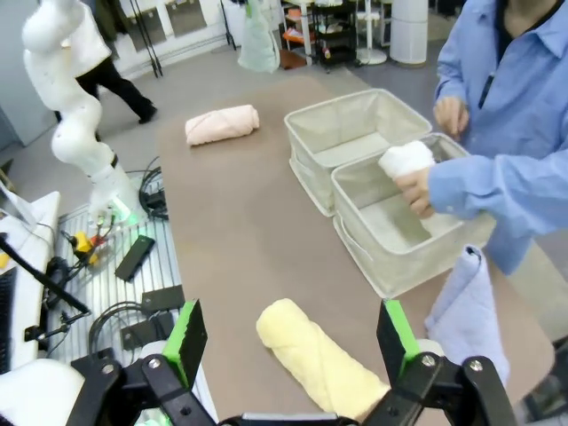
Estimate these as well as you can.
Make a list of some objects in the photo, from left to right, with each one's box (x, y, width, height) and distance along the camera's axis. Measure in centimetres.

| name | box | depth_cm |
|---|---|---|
| black rectangular device | [115, 235, 40, 46] | 86.5 |
| black rectangular device | [121, 312, 53, 39] | 71.8 |
| black rectangular device | [142, 285, 43, 27] | 76.7 |
| pink rolled towel | [185, 105, 74, 41] | 88.1 |
| light green bag | [239, 0, 41, 73] | 66.7 |
| yellow rolled towel | [256, 299, 134, 121] | 40.4 |
| beige fabric storage bin | [285, 90, 146, 127] | 79.8 |
| beige fabric storage bin | [332, 134, 162, 164] | 62.3 |
| white cylindrical bin | [390, 0, 39, 65] | 252.0 |
| light blue towel | [425, 246, 84, 138] | 40.0 |

